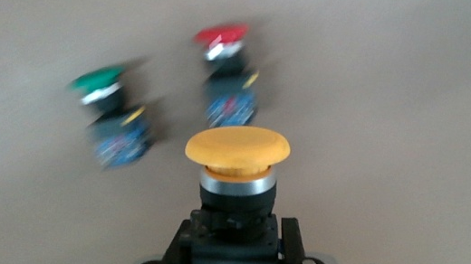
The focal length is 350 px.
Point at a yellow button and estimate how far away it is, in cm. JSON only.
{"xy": [238, 150], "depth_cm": 13.0}
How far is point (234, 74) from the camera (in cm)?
28.4
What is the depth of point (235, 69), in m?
0.282
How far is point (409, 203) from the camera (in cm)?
33.6
